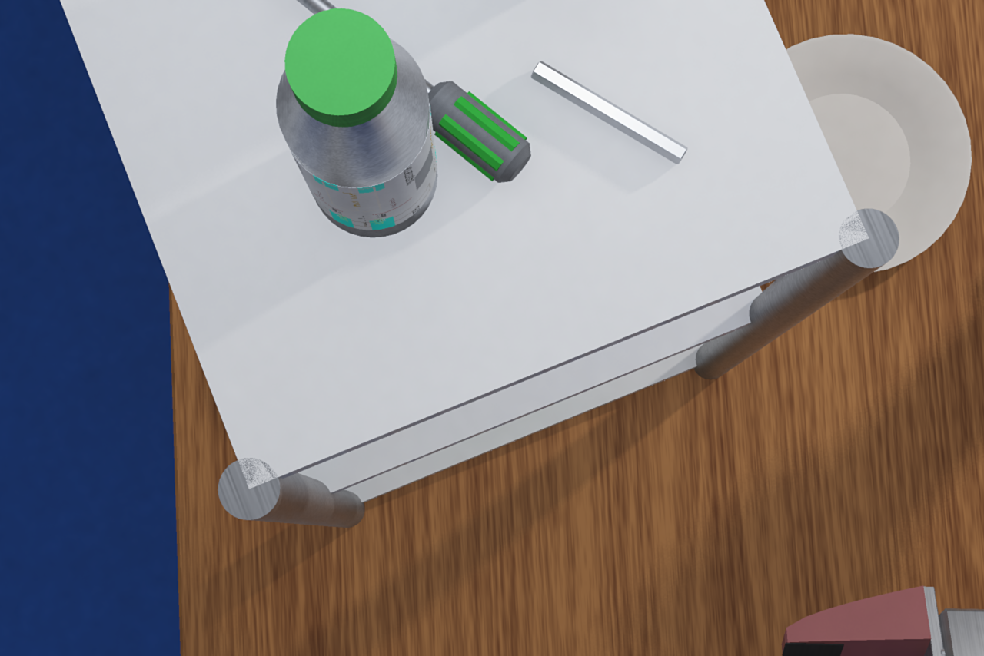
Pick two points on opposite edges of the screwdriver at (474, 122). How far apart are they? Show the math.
Physical size ≈ 1.9 cm
Opposite edges: (453, 149), (487, 107)
Size in pixels = √((487 − 453)² + (149 − 107)²) = 54 px
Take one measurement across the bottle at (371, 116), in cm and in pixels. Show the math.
Physical size ≈ 4.4 cm
Opposite edges: (291, 153), (427, 91)
Size in pixels = √((427 − 291)² + (153 − 91)²) = 149 px
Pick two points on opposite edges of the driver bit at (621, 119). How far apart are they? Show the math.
Physical size ≈ 6.1 cm
Opposite edges: (534, 68), (683, 156)
Size in pixels = √((683 − 534)² + (156 − 68)²) = 173 px
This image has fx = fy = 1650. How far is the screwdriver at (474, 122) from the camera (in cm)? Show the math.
Distance from the camera = focal length × physical size / size in pixels = 1650 × 1.9 / 54 = 58.1 cm
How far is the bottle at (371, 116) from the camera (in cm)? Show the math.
Distance from the camera = focal length × physical size / size in pixels = 1650 × 4.4 / 149 = 48.7 cm
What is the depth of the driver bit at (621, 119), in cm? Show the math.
Distance from the camera = focal length × physical size / size in pixels = 1650 × 6.1 / 173 = 58.2 cm
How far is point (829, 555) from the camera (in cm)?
98.2
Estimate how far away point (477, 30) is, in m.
0.594
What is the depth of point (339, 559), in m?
0.980
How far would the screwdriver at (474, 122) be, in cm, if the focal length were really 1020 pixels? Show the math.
Distance from the camera = focal length × physical size / size in pixels = 1020 × 1.9 / 54 = 35.9 cm
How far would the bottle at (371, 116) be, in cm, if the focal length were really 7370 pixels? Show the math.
Distance from the camera = focal length × physical size / size in pixels = 7370 × 4.4 / 149 = 217.6 cm
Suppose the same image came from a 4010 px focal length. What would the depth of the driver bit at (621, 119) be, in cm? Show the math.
Distance from the camera = focal length × physical size / size in pixels = 4010 × 6.1 / 173 = 141.4 cm
